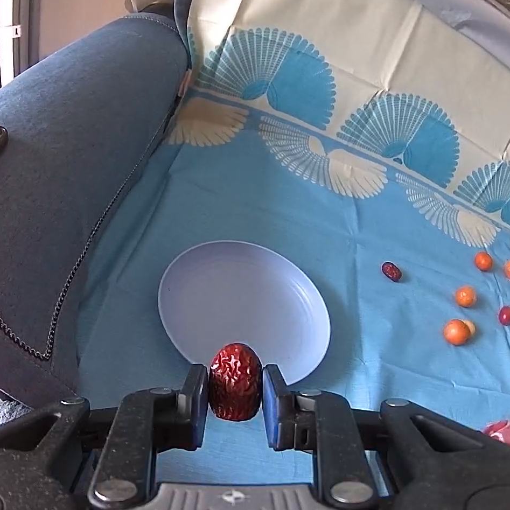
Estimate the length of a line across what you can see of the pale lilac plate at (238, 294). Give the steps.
Real size ~ 20.4 cm
Edges: (158, 289), (330, 326)
Size in pixels = sqrt((330 - 158)**2 + (326 - 289)**2) = 176 px
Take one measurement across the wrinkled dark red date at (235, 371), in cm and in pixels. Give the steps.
Real size ~ 2.8 cm
Edges: (235, 343), (235, 421)
Size in pixels = 421 - 343 = 78 px
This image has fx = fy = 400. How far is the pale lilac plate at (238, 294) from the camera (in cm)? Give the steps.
Distance = focal length * real size / size in pixels = 400 * 20.4 / 176 = 46.4 cm
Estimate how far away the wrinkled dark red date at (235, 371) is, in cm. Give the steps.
Distance = focal length * real size / size in pixels = 400 * 2.8 / 78 = 14.4 cm
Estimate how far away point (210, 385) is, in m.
0.138
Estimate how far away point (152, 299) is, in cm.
43.4
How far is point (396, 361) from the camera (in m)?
0.482
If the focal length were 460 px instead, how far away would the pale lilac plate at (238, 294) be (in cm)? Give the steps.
Distance = focal length * real size / size in pixels = 460 * 20.4 / 176 = 53.3 cm
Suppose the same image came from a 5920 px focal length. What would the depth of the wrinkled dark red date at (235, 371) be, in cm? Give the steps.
Distance = focal length * real size / size in pixels = 5920 * 2.8 / 78 = 212.5 cm
